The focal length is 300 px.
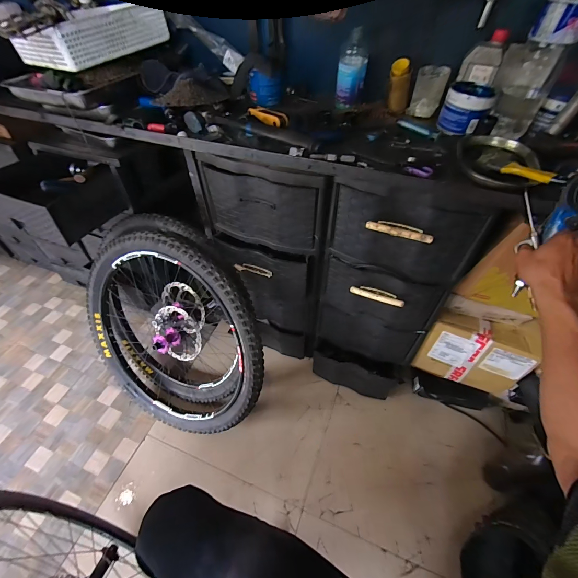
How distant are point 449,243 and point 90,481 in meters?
1.274

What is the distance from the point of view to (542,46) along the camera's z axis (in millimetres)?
591

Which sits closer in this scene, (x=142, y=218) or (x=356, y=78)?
(x=356, y=78)

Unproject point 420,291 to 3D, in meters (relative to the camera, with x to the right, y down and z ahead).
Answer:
(0.341, 0.006, 0.775)

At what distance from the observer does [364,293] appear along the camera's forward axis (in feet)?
2.619

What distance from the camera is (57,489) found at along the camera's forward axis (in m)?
0.961

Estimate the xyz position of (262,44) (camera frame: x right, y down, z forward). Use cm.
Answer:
(-7.5, -69.1, 84.3)

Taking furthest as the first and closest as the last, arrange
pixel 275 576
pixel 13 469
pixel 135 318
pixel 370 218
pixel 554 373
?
pixel 135 318, pixel 13 469, pixel 370 218, pixel 275 576, pixel 554 373

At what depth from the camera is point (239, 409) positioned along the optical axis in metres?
0.897

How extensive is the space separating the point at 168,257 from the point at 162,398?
0.559 meters

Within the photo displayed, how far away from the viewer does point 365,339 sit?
0.981 meters

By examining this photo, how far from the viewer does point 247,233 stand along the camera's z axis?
2.739ft

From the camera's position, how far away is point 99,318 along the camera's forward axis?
1053 mm

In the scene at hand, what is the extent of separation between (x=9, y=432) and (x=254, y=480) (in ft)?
2.941

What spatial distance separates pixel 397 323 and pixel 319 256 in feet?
1.005

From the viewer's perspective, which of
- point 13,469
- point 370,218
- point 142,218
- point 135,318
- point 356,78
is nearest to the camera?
point 370,218

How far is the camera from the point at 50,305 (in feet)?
4.704

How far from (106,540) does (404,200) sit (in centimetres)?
113.0

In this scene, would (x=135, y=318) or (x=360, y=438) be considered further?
(x=135, y=318)

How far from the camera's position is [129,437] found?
3.452 feet

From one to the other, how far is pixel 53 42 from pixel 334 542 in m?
1.429

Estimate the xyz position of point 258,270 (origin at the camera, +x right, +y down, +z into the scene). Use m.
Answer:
(-0.088, -0.054, 0.862)
